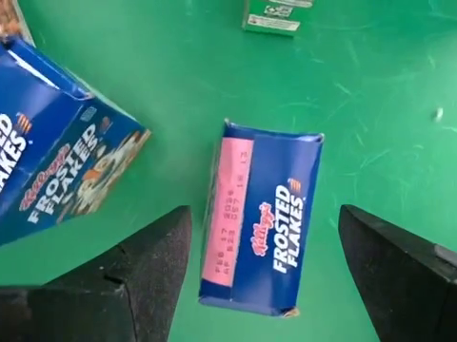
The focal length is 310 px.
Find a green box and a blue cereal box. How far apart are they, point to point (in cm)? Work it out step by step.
Green box: at (271, 15), depth ≈ 21.3 cm
Blue cereal box: at (263, 190), depth ≈ 11.9 cm
Difference in the image plane ≈ 11.5 cm
Depth difference = 21.3 - 11.9 = 9.4 cm
Total distance = √(difference in the image plane² + depth difference²) = √(11.5² + 9.4²) = 14.9 cm
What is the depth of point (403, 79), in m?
0.254
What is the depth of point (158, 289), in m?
0.074
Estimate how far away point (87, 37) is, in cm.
23.1
